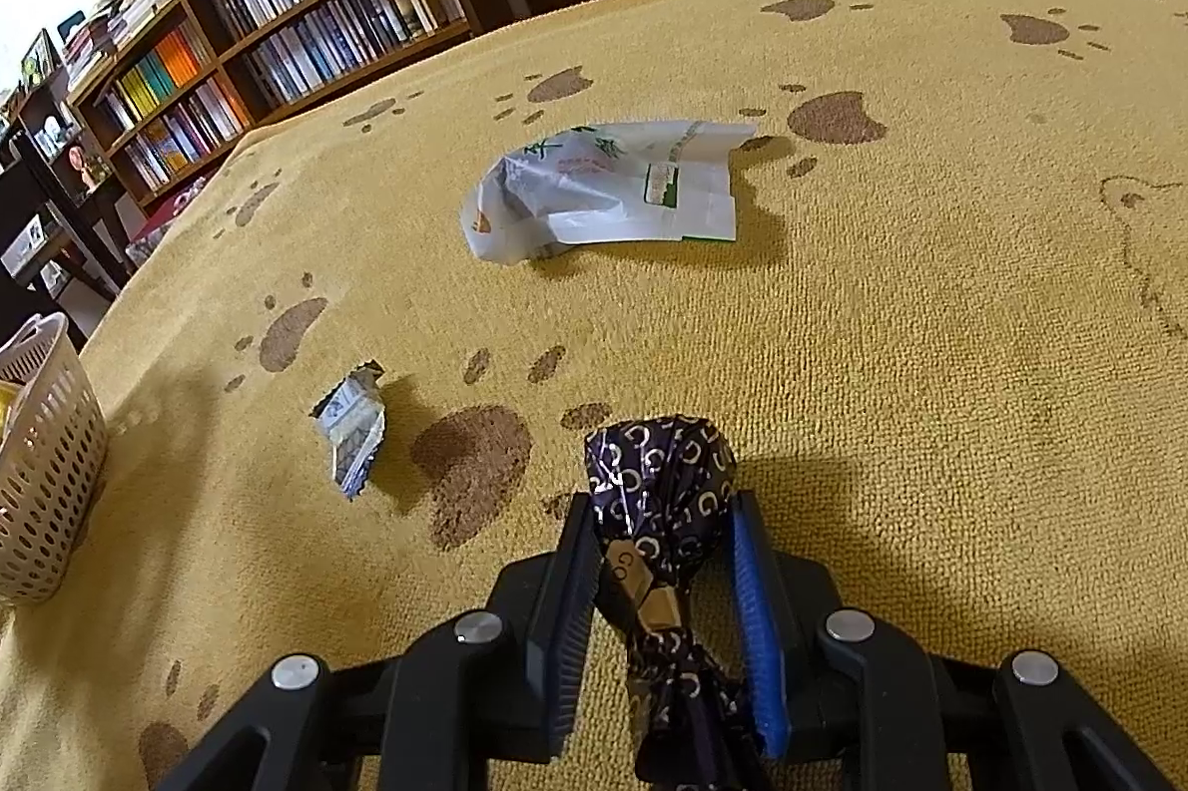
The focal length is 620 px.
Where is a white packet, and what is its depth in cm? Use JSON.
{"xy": [653, 180], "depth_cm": 19.0}
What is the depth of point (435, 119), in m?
0.345
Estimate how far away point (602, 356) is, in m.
0.175
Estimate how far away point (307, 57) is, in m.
1.396
